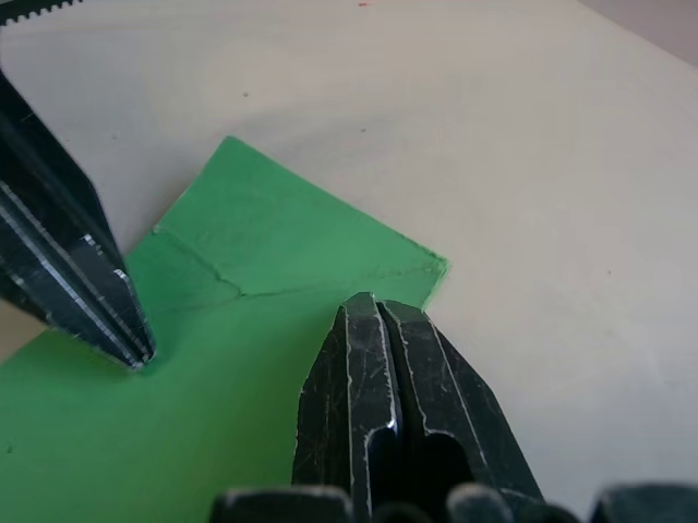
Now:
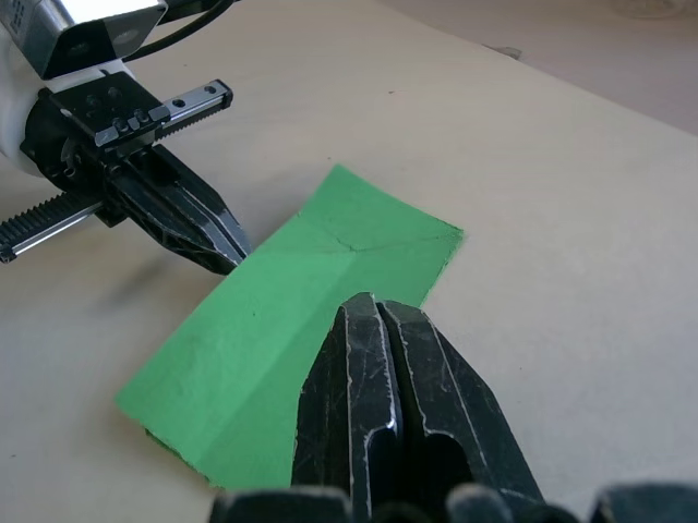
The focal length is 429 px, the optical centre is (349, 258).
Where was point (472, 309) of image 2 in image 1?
hidden
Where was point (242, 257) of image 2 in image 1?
moved
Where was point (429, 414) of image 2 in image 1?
on the gripper
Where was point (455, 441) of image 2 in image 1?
on the gripper
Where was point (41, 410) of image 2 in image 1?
out of view
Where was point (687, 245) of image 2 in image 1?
out of view
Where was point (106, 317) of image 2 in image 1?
out of view
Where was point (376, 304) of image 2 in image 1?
on the gripper
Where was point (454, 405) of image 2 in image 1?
on the gripper
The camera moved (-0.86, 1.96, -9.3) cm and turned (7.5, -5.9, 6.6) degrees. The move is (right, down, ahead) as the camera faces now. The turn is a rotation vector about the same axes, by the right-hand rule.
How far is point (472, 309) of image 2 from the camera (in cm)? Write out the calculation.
Same point in image 1: hidden, so can't triangulate
Estimated depth ≈ 16.1 cm
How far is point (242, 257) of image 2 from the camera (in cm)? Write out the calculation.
Same point in image 1: it moved, so can't triangulate
Estimated depth ≈ 18.0 cm
